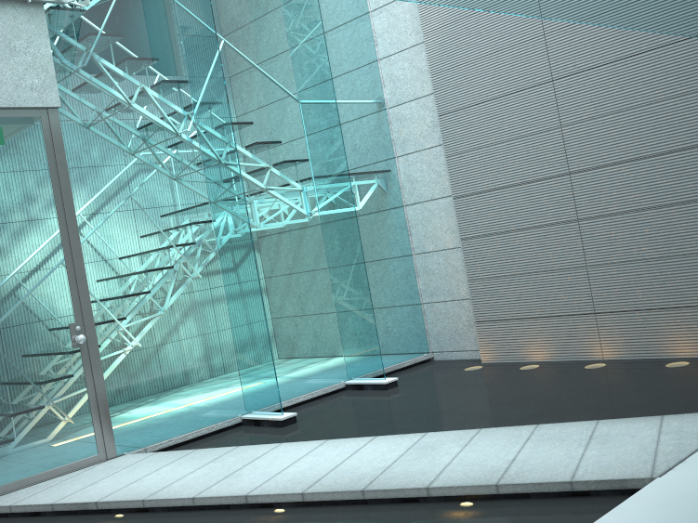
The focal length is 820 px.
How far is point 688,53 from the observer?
4.76 meters

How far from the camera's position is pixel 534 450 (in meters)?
3.41

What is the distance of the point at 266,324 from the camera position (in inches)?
202

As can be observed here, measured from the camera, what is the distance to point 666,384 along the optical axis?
14.6 feet

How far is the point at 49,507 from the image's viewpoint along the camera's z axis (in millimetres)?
3926

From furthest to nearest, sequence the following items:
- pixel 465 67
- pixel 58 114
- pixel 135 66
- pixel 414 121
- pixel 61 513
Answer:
pixel 414 121 > pixel 465 67 > pixel 135 66 > pixel 58 114 > pixel 61 513

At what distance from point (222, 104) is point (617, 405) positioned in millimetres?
2908

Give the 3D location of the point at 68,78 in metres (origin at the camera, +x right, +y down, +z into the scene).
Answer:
(-1.65, -1.08, 4.79)

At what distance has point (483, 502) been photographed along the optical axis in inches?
121

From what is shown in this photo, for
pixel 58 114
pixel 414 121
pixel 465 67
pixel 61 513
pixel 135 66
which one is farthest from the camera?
pixel 414 121

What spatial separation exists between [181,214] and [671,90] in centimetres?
307

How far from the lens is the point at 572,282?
5505 millimetres

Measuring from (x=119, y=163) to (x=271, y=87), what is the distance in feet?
4.58

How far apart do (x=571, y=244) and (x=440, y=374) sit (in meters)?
1.33

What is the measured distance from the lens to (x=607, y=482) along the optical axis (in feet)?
9.51

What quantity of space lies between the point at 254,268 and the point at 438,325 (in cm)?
203

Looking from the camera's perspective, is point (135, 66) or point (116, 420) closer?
point (116, 420)

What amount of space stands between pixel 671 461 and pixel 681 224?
7.64 feet

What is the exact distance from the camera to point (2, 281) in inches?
174

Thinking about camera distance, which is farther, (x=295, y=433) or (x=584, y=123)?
(x=584, y=123)

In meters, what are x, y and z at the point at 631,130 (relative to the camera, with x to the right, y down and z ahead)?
(1.74, -0.81, 5.07)

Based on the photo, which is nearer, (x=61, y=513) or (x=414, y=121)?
(x=61, y=513)

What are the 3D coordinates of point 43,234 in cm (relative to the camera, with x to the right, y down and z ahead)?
(-172, -15, 459)
